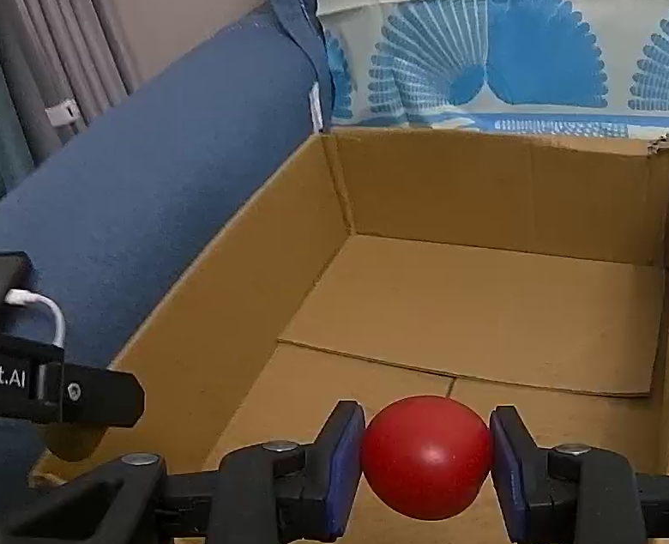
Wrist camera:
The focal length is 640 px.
deeper of the spot at pixel column 461, row 331 and the spot at pixel column 576, row 421 - the spot at pixel column 461, row 331
the spot at pixel column 110, row 315 distance from viewpoint - 42.6cm
the spot at pixel column 656, row 302 distance from viewpoint - 40.8cm
the spot at pixel column 109, row 414 depth from viewpoint - 17.4cm
the spot at pixel column 368, row 16 distance from viewpoint - 67.3cm
